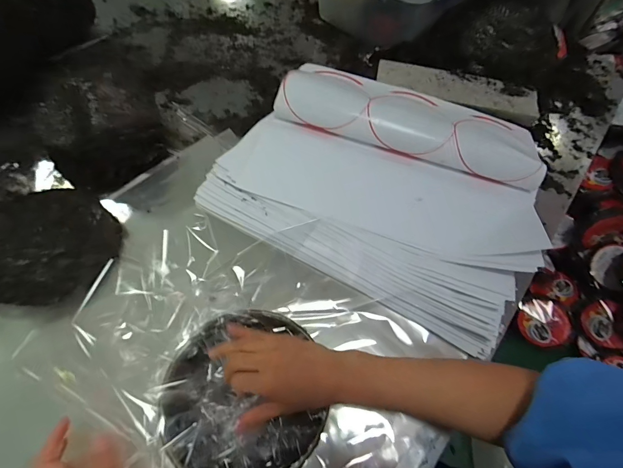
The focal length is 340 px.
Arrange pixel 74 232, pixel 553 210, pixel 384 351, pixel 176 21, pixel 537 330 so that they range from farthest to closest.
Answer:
pixel 537 330
pixel 176 21
pixel 553 210
pixel 74 232
pixel 384 351

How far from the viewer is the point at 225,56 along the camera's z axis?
0.735m

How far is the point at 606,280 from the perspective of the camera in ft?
3.951

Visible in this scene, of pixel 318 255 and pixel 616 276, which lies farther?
pixel 616 276

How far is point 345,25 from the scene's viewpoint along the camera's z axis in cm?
77.9

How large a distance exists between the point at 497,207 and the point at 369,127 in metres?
0.248

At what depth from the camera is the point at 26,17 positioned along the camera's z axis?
0.609 m

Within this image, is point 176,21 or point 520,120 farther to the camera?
point 176,21

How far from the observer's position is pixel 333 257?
502mm

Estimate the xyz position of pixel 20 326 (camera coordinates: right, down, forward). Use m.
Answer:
(-0.382, 0.120, 0.455)

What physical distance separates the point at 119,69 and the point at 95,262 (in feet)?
1.473

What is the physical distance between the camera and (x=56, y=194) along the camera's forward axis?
52.4cm

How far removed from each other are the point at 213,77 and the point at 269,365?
60.5 cm

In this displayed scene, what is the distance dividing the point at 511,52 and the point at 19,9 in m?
0.983

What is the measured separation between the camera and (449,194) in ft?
1.783

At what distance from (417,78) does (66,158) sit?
2.158ft

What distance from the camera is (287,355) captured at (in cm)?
36.9

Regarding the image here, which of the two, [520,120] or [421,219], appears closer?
[421,219]

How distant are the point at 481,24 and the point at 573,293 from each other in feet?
3.315

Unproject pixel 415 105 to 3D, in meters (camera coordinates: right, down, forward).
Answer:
(0.199, -0.244, 0.626)

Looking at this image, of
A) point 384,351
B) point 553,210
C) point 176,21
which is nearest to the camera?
point 384,351

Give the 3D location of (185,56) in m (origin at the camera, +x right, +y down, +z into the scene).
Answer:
(-0.277, -0.391, 0.732)

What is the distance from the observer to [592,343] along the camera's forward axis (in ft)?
3.827
